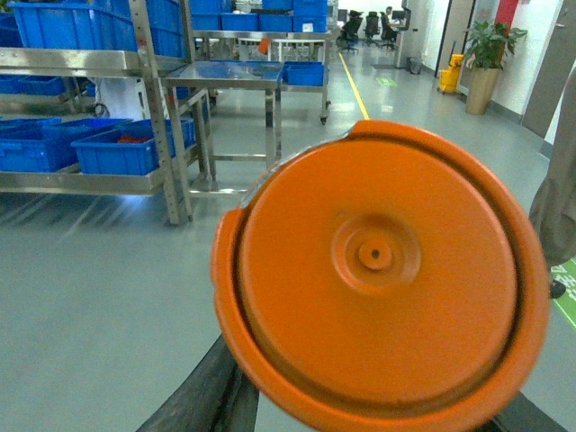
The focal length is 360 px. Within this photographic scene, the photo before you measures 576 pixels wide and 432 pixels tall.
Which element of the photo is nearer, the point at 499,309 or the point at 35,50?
the point at 499,309

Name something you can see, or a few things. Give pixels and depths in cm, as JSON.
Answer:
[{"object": "round orange cap", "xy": [379, 279], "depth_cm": 6.8}]

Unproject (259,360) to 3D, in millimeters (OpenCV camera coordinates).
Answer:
(-6, 25, 66)

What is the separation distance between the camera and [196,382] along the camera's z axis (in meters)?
0.067

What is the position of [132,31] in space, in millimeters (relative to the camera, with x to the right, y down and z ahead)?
(-749, -894, 1662)

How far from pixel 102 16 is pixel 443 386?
1796 mm

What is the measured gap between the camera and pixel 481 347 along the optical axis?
0.215ft

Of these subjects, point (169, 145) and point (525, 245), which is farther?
point (169, 145)

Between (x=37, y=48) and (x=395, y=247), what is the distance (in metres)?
1.861

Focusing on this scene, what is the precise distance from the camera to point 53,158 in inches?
70.31

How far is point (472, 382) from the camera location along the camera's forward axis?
6.5 centimetres

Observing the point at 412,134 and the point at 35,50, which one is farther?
the point at 35,50

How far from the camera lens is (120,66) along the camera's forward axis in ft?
4.747

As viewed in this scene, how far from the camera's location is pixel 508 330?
0.216ft

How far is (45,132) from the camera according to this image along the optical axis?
2.091 metres

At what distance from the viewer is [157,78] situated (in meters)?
1.625

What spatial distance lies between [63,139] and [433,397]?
2194mm

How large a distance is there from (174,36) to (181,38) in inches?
3.66
